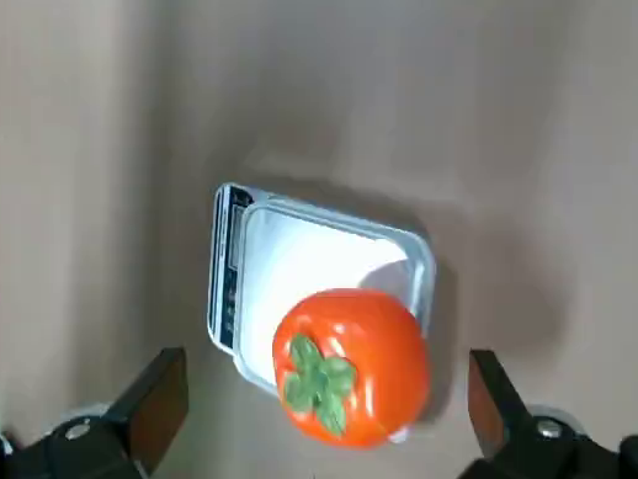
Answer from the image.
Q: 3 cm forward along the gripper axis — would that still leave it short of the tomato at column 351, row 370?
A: yes
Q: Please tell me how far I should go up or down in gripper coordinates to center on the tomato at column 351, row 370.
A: 3.9 cm down
